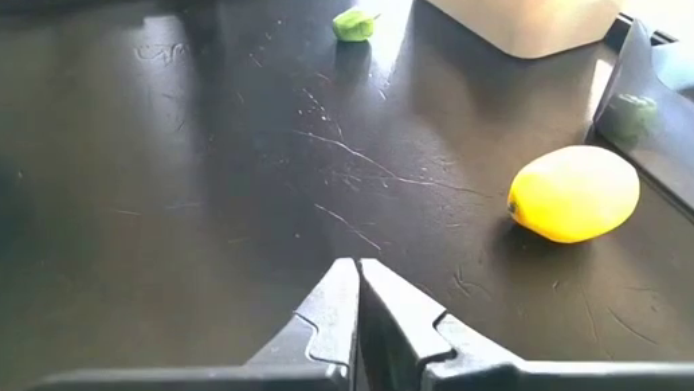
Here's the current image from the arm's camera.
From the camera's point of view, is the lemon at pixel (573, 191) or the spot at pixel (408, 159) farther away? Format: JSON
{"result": "spot at pixel (408, 159)"}
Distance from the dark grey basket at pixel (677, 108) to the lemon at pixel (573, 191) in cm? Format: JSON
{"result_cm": 10.4}
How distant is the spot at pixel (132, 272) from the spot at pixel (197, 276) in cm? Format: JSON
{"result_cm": 3.6}
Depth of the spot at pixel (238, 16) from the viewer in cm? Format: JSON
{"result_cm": 43.6}
